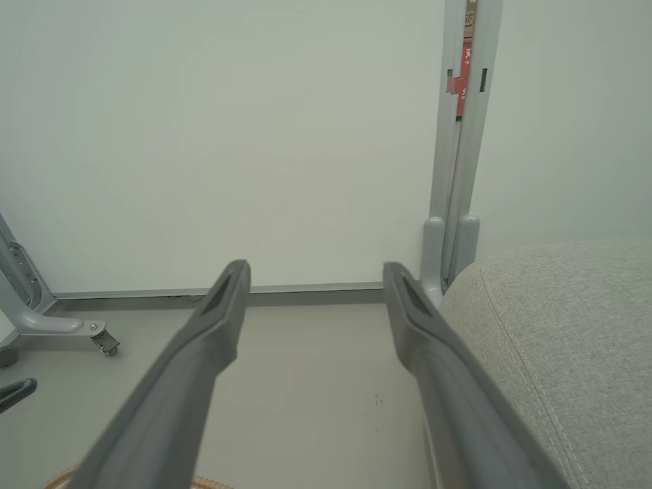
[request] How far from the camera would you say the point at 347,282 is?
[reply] 30.0 in
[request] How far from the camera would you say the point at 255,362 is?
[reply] 26.7 in
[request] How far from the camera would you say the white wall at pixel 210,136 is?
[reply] 23.7 in
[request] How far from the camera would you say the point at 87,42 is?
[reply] 20.6 in
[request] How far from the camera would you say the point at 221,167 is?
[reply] 24.9 in
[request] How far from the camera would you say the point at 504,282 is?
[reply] 13.4 in
